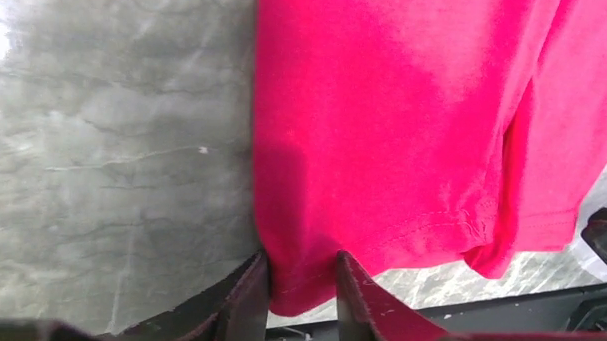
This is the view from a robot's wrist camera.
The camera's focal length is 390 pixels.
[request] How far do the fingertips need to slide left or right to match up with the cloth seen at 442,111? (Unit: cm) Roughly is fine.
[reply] Just about 5 cm to the right.
